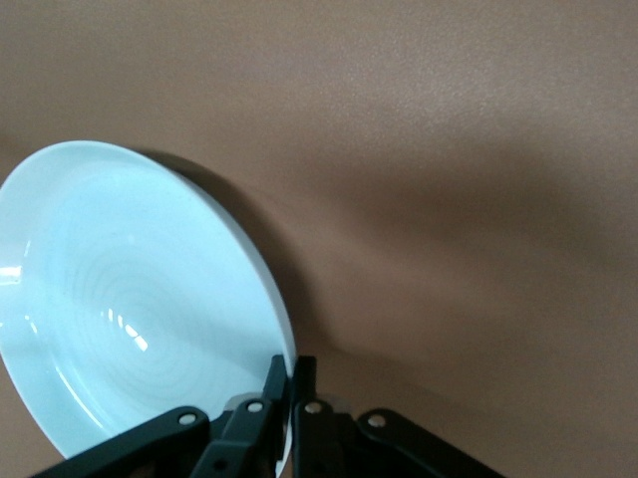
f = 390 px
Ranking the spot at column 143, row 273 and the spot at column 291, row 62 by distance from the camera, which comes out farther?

spot at column 143, row 273

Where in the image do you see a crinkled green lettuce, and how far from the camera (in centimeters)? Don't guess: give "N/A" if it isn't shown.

N/A

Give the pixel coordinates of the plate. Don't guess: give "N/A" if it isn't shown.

column 131, row 319

